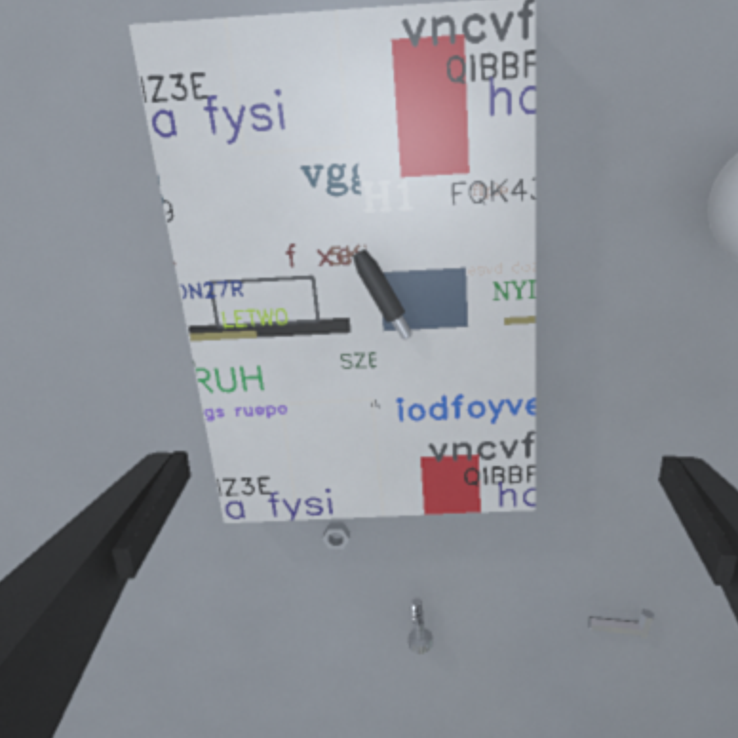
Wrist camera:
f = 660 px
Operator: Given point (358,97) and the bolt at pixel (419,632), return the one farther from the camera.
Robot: The bolt at pixel (419,632)
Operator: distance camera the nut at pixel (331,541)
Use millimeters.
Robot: Approximately 372 millimeters
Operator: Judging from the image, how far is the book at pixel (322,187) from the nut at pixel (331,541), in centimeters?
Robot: Approximately 19.6 centimeters
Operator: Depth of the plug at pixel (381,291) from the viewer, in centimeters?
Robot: Approximately 28.2 centimeters
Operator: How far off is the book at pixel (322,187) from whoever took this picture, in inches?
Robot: Approximately 10.9 inches
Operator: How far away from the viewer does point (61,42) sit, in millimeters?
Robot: Approximately 286 millimeters
